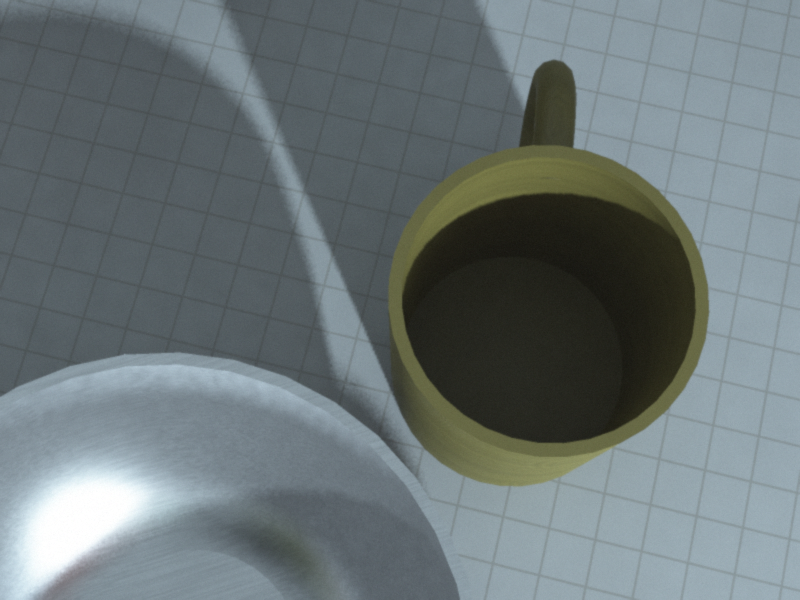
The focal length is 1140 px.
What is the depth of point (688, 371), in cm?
25.0
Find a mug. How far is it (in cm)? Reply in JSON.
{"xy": [542, 304], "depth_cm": 34.2}
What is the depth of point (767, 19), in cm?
36.8
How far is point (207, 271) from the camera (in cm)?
34.8
